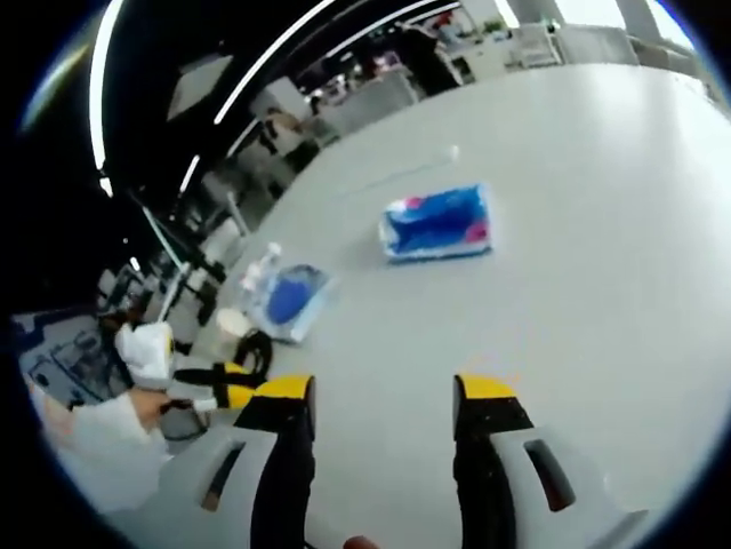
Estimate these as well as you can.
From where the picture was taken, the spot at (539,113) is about 12.9 in away.
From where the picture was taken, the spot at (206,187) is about 148.5 in away.
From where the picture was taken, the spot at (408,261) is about 11.1 in away.
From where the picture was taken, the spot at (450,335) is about 7.8 in away.
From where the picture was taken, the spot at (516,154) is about 11.6 in away.
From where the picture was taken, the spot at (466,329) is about 7.6 in away.
